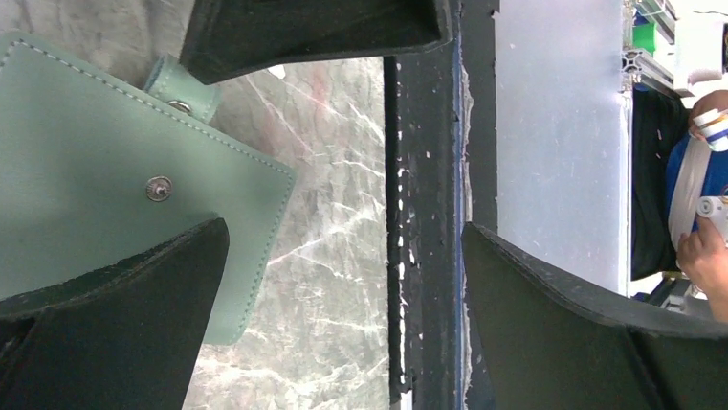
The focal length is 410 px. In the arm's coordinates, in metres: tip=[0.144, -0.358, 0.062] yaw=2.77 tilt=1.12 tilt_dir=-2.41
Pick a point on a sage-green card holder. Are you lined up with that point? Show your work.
Sage-green card holder: pixel (97, 168)
Going straight down, the gripper lands at: (267, 223)
Error right in the image ≈ -0.073 m
Error up in the image ≈ 0.020 m
Image right, in the arm's axes = (cos(yaw), sin(yaw)) = (cos(2.77), sin(2.77)) = (-0.932, 0.363)
Image up, in the arm's axes = (-sin(yaw), cos(yaw)) = (-0.363, -0.932)
Move = error right × image right + error up × image up = -0.073 × (-0.932, 0.363) + 0.020 × (-0.363, -0.932) = (0.061, -0.045) m
New position = tip + move = (0.144, -0.358) + (0.061, -0.045) = (0.205, -0.403) m
Length of the move = √(0.061² + (-0.045)²) = 0.076 m
Lined up (within 0.02 m)? 0.076 ≥ 0.02, so no
